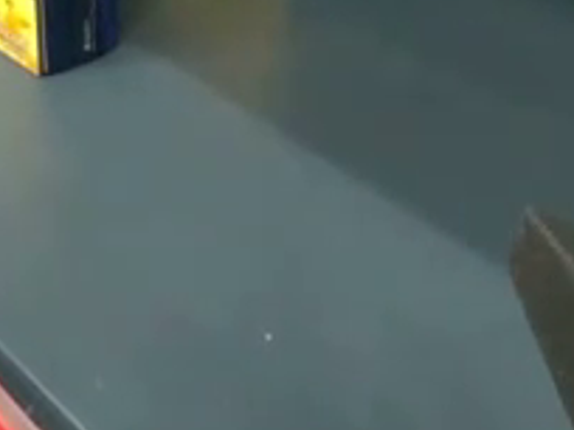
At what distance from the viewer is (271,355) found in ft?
0.71

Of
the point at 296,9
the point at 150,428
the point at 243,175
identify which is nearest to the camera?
the point at 150,428

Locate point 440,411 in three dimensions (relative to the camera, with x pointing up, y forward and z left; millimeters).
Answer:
(-44, 214, -32)

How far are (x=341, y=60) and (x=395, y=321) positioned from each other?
11.3 centimetres

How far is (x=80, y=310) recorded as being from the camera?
220mm

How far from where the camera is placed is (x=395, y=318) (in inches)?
9.17

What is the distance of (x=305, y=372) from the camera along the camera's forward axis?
0.22 m

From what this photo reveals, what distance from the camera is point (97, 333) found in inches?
8.48

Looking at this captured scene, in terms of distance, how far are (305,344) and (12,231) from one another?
0.266ft

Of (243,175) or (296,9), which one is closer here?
(243,175)

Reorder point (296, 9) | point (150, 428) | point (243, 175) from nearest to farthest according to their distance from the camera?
point (150, 428) → point (243, 175) → point (296, 9)

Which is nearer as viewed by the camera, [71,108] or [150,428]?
[150,428]

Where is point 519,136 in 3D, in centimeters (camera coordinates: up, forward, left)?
(2.3, 29.6, -6.6)

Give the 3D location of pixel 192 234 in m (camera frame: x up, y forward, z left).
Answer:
(-0.005, 0.244, 0.026)

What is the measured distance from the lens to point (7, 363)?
20.7cm

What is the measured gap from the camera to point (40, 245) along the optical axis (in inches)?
9.20

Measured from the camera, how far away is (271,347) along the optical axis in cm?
22.0

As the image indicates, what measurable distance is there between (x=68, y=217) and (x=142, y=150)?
0.115 ft

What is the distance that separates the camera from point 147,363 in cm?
21.1

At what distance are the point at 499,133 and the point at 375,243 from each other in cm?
6.7

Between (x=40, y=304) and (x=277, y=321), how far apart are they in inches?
2.26

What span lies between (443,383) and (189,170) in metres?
0.09

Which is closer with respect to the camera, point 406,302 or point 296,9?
point 406,302
